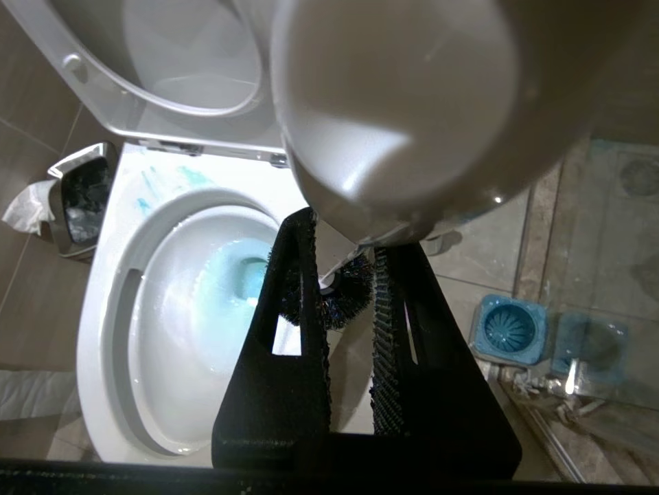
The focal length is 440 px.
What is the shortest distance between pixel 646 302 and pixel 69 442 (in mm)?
1301

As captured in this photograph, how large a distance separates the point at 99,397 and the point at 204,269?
10.46 inches

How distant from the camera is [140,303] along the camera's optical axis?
2.314ft

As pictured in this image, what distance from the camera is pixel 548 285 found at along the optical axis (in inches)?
34.79

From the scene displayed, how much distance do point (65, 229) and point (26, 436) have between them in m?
0.517

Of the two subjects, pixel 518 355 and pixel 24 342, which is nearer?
pixel 518 355

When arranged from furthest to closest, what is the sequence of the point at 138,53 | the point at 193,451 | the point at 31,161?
the point at 31,161
the point at 193,451
the point at 138,53

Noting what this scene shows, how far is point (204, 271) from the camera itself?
779mm

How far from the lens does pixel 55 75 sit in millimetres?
852

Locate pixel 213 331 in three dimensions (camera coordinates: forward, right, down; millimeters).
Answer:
(764, -204, 146)

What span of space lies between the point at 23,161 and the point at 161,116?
0.455m

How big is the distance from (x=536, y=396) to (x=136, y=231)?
0.721 m

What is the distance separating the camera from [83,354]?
625 mm

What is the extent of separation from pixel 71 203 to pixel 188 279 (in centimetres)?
34.1

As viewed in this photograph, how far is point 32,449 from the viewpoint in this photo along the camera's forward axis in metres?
0.984

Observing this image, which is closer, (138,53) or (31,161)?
(138,53)

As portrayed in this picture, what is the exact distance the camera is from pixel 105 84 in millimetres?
547

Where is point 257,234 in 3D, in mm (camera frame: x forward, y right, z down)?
(749, -124, -22)

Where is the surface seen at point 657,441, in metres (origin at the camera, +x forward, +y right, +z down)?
(0.816, 0.578, 0.342)

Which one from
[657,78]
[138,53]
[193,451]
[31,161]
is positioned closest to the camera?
[138,53]

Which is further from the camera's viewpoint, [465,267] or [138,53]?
[465,267]

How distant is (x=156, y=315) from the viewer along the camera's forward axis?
0.728m

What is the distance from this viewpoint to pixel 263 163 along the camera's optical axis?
0.639 metres
